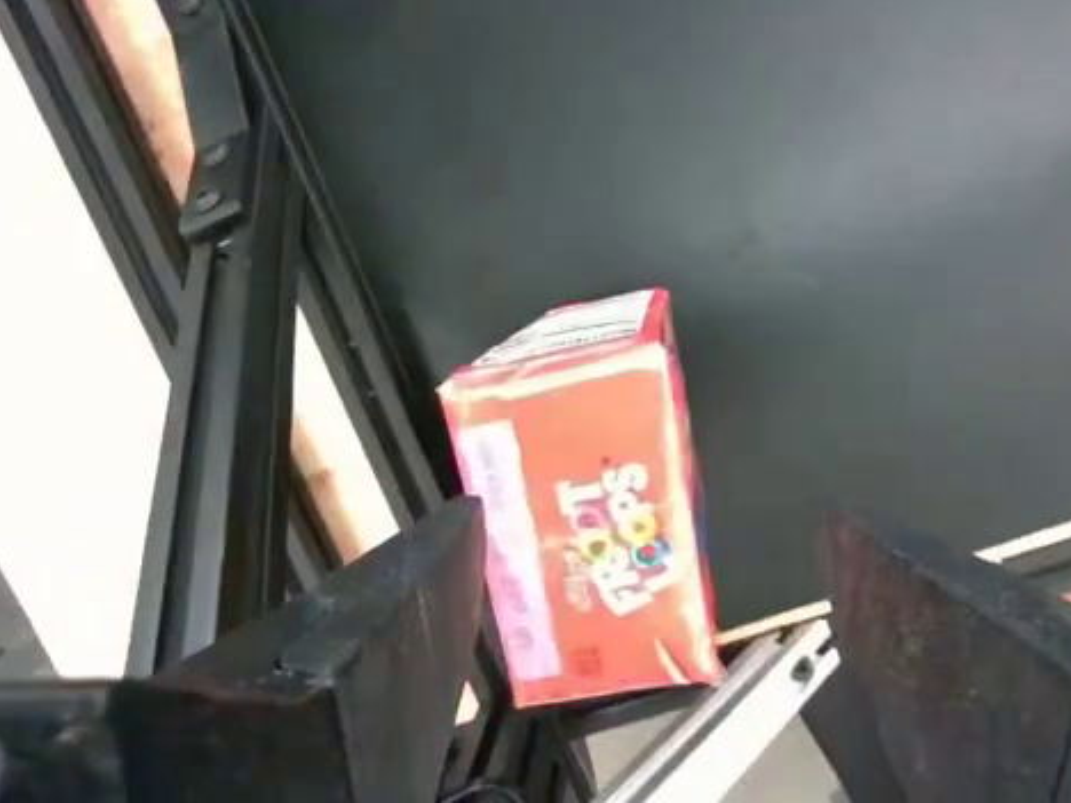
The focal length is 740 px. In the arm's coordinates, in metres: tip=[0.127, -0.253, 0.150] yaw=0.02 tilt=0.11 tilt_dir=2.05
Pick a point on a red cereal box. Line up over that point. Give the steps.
Red cereal box: pixel (564, 406)
Spot straight below the gripper: (651, 467)
Gap right in the picture ≈ -0.016 m
Gap up in the picture ≈ 0.011 m
Picture right, in the arm's axes = (cos(yaw), sin(yaw)) = (cos(0.02), sin(0.02)) = (1.000, 0.020)
Picture up, in the arm's axes = (-sin(yaw), cos(yaw)) = (-0.020, 1.000)
Move = gap right × picture right + gap up × picture up = -0.016 × (1.000, 0.020) + 0.011 × (-0.020, 1.000) = (-0.016, 0.011) m
Goal = tip + move = (0.127, -0.253) + (-0.016, 0.011) = (0.111, -0.242) m
Length of the move = √((-0.016)² + 0.011²) = 0.019 m
Already lined up (within 0.02 m)? 0.019 < 0.02, so yes
